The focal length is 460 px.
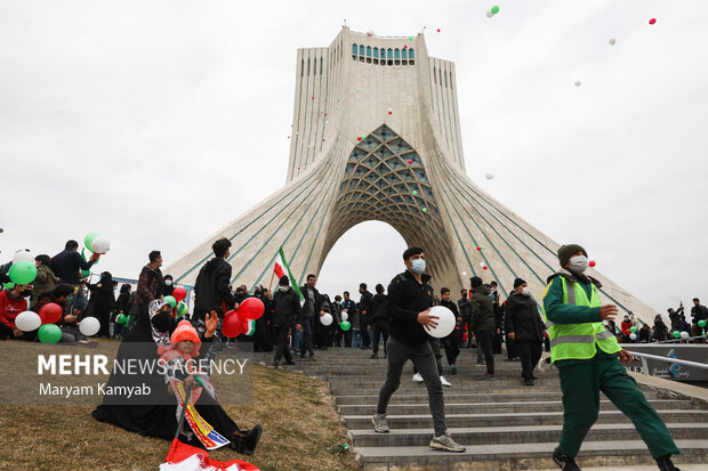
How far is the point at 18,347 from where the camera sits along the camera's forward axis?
507cm

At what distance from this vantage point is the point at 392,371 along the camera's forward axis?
131 inches

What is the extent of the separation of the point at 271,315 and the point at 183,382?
5646mm

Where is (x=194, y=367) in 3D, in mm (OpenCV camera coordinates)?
(-984, 818, 2820)

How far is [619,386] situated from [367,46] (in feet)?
71.4

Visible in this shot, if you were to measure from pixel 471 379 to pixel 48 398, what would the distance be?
449 centimetres

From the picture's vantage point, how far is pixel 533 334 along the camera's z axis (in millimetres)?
5539

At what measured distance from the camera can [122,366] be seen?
2965 millimetres

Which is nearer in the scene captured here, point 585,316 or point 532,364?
point 585,316

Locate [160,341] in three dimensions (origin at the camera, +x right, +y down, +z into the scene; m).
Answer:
(-1.31, 0.72, 3.08)

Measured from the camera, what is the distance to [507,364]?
7.05 metres

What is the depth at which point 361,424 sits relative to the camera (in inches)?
151

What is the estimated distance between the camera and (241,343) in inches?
324

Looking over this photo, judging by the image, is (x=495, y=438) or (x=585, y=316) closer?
(x=585, y=316)

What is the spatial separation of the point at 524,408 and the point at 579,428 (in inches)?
78.2

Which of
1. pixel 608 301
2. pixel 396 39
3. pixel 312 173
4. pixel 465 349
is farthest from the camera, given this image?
pixel 396 39

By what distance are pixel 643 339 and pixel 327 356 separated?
29.1 ft

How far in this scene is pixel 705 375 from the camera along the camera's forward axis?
23.5ft

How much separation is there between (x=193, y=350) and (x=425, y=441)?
177cm

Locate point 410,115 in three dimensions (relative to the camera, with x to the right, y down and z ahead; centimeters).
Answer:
(255, -542, 2062)

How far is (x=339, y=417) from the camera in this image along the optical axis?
4090mm

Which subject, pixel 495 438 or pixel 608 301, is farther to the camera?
pixel 608 301

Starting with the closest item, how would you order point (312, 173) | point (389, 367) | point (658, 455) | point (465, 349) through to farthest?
1. point (658, 455)
2. point (389, 367)
3. point (465, 349)
4. point (312, 173)
